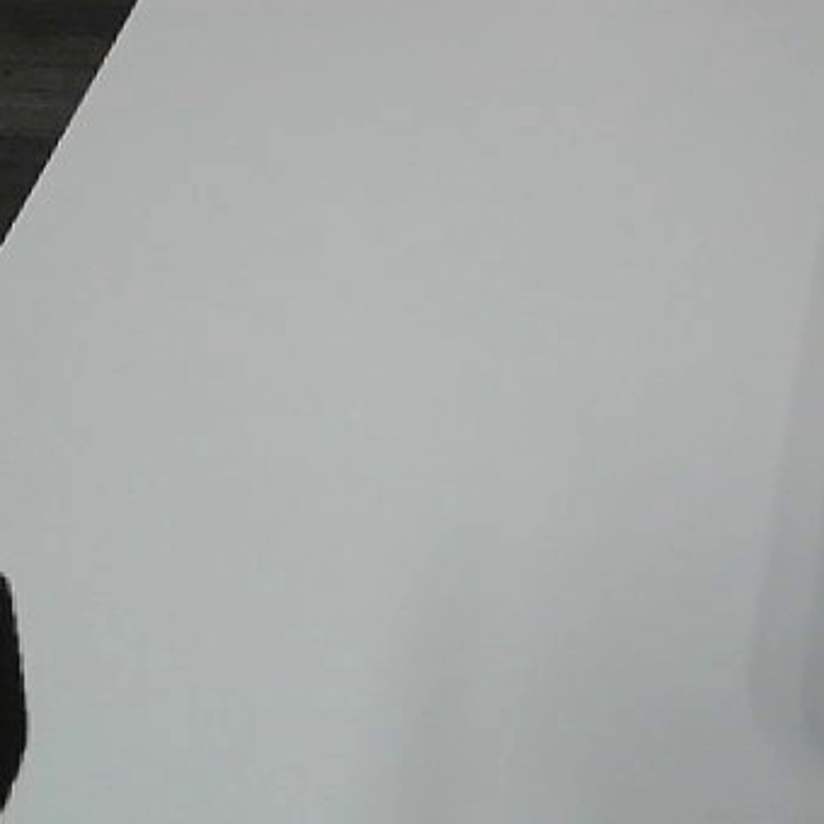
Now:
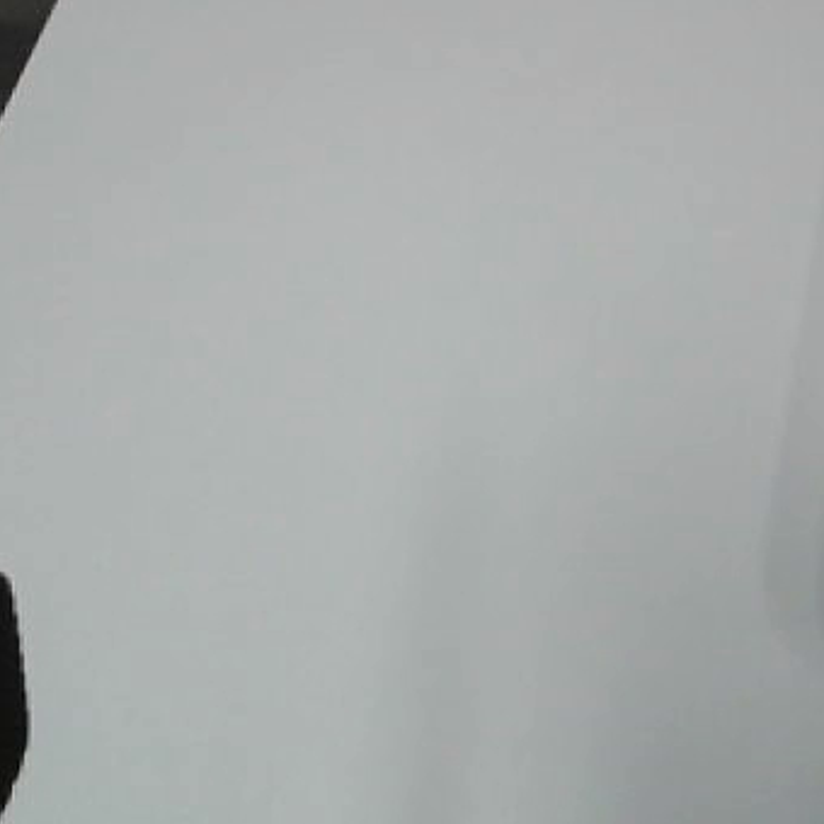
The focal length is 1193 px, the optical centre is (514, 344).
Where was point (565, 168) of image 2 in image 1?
[559, 278]
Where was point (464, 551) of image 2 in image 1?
[451, 651]
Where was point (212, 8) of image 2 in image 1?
[224, 121]
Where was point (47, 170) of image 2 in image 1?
[57, 270]
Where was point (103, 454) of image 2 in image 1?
[97, 547]
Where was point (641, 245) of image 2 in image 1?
[631, 354]
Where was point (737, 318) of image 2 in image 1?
[724, 427]
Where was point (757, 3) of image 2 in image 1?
[745, 128]
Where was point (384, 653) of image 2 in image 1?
[368, 752]
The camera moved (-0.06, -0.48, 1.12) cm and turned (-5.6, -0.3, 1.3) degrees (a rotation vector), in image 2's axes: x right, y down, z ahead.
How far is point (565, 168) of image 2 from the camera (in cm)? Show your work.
Same point in image 1: (559, 278)
Lens distortion: small
Corrected for the turn = (559, 278) rotated by (5.6, 0.3, -1.3) degrees = (563, 159)
Parallax in y = 159 - 168 = -9 px, too small to triangulate
Depth ≈ 47.8 cm
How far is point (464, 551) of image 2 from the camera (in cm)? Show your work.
Same point in image 1: (451, 651)
Lens distortion: small
Corrected for the turn = (451, 651) rotated by (5.6, 0.3, -1.3) degrees = (464, 531)
Parallax in y = 531 - 551 = -20 px
Pixels from centre = 531 - 344 = 187 px
Depth = (focal length × move down - pixels from centre × move ahead) / parallax = (1193 × (-0.48) - 187 × 1.12) / (-20) = (-572.64 - 209.44) / (-20) = -782.08 / (-20) = 39.1 cm
